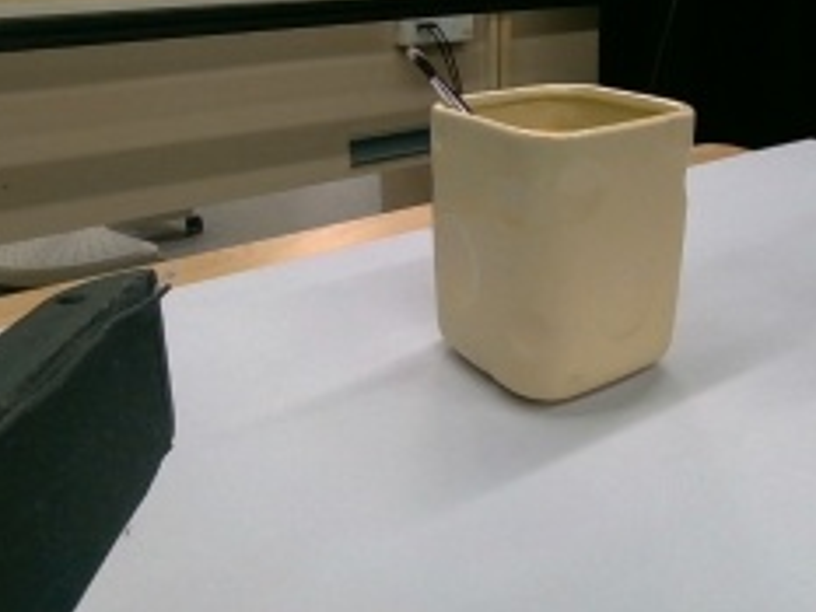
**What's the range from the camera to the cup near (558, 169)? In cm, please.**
25.6cm

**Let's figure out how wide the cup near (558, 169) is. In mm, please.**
97mm

